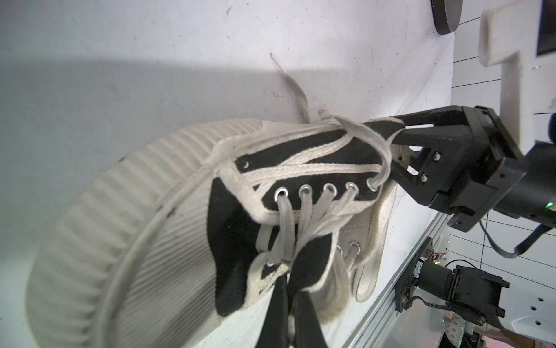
distance the spot at pixel (272, 74) and the shoe at (300, 168)
[A] 208 millimeters
[B] 102 millimeters
=> B
I'm wondering how far the spot at pixel (172, 45) is from the spot at pixel (301, 148).
[A] 11 millimeters
[B] 22 millimeters
[C] 46 millimeters
[D] 97 millimeters
=> D
Give me the range from the camera to the shoe at (300, 168).
[A] 41 millimeters
[B] 89 millimeters
=> B
quick check: the spot at pixel (258, 94) or the spot at pixel (301, 148) closer to cam?
[A] the spot at pixel (301, 148)
[B] the spot at pixel (258, 94)
=> A
How far off is the spot at pixel (272, 74) from whoever took this picture?
[A] 159 millimeters
[B] 339 millimeters
=> A
Please tell me the depth of the spot at pixel (172, 45) as seen from the camera.
[A] 114 millimeters
[B] 74 millimeters
[C] 31 millimeters
[D] 48 millimeters
=> A
Compute the norm of the vector from the spot at pixel (371, 163) to the spot at pixel (226, 194).
[A] 83 millimeters
[B] 48 millimeters
=> A
checking depth order, the spot at pixel (259, 29) or the spot at pixel (371, 163) nearer the camera?
[A] the spot at pixel (371, 163)
[B] the spot at pixel (259, 29)
=> A
